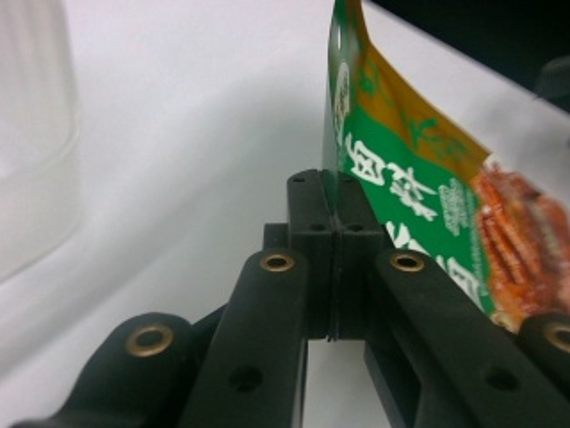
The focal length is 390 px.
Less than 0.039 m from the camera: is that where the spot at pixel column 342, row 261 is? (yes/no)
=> no
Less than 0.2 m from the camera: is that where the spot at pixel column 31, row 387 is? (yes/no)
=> yes
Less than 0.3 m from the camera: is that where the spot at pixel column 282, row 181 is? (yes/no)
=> yes
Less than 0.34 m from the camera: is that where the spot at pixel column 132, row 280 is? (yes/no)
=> yes
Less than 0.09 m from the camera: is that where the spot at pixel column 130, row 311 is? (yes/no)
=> no
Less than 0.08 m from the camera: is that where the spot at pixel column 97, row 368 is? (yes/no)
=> yes
